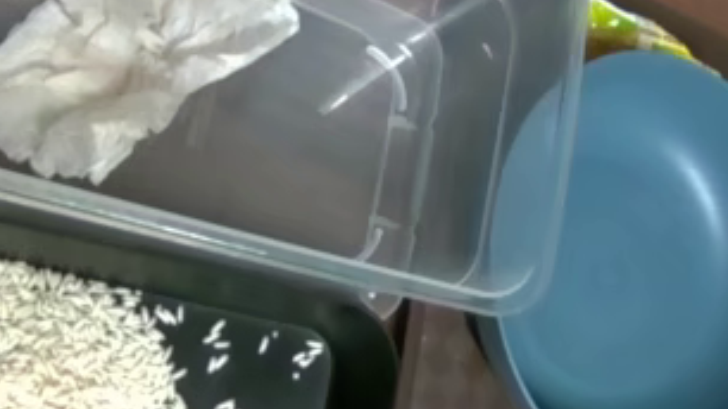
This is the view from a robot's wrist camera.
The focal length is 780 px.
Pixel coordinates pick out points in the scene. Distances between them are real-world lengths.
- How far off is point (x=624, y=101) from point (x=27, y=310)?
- 27.7cm
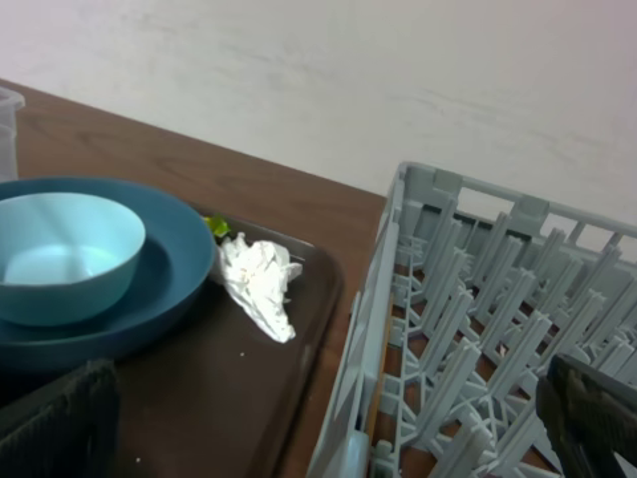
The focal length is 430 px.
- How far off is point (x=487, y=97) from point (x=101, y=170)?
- 47.5cm
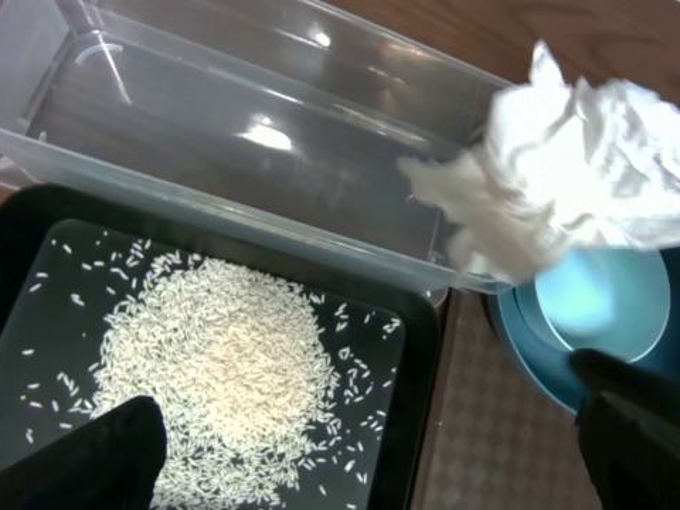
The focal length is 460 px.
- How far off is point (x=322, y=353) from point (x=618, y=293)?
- 25.1cm
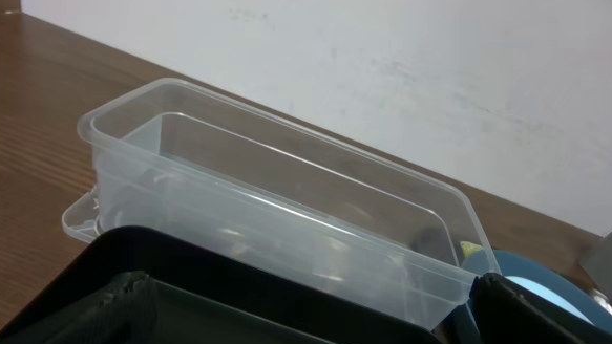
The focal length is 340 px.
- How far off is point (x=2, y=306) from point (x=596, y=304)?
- 51.9cm
